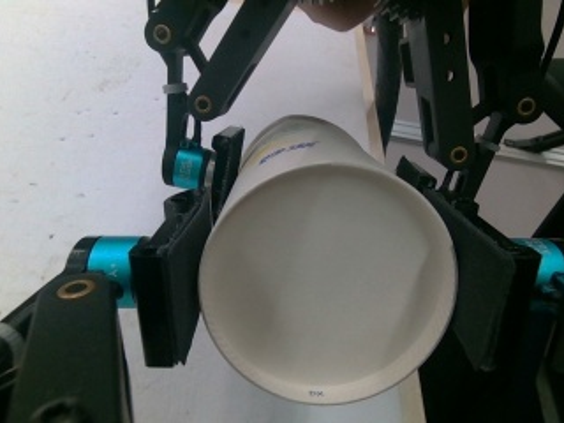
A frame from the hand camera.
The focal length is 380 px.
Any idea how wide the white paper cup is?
5.2 cm.
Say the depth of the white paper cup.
7.9 cm.
